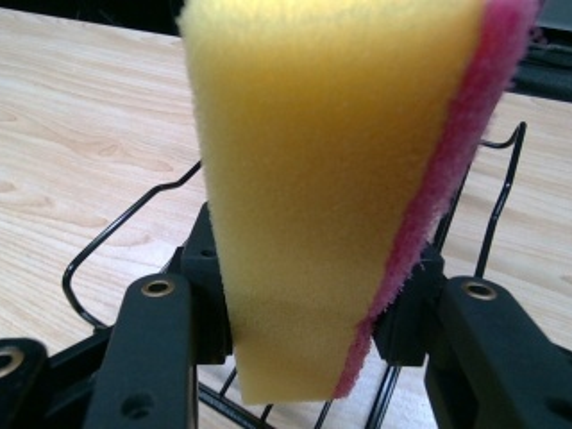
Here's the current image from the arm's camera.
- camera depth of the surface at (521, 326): 6.3 cm
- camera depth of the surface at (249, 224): 4.9 cm
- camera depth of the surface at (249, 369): 8.0 cm
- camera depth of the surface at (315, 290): 5.8 cm
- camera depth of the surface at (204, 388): 13.1 cm
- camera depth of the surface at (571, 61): 161.0 cm
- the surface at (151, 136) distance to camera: 29.5 cm
